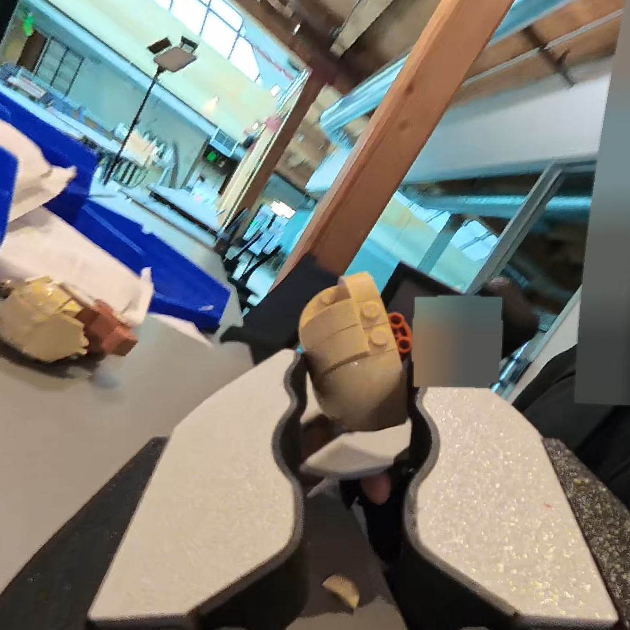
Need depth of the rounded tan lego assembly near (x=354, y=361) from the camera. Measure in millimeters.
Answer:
About 121 millimeters.
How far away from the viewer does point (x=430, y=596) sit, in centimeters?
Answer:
About 6.3 centimeters.
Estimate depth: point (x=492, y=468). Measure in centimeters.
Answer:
About 7.9 centimeters.
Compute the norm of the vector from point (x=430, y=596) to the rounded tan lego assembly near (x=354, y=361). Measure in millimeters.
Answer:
About 66 millimeters.
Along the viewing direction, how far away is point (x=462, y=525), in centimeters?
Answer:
About 6.8 centimeters.
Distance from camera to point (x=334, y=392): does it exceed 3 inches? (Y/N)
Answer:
Y.
